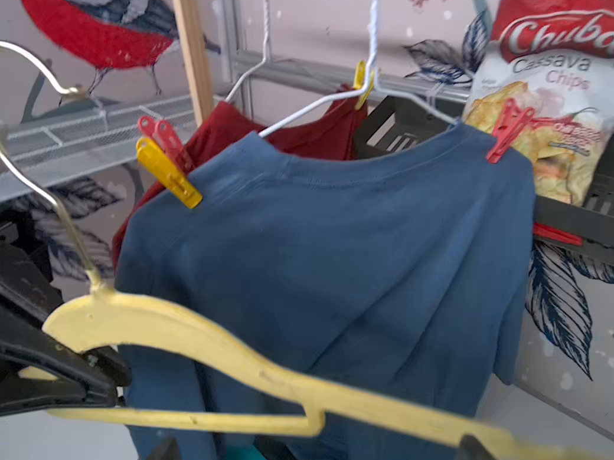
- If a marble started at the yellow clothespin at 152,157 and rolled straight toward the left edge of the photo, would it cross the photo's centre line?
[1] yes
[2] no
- 2
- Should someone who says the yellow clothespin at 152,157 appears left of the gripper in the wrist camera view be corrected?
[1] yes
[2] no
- 2
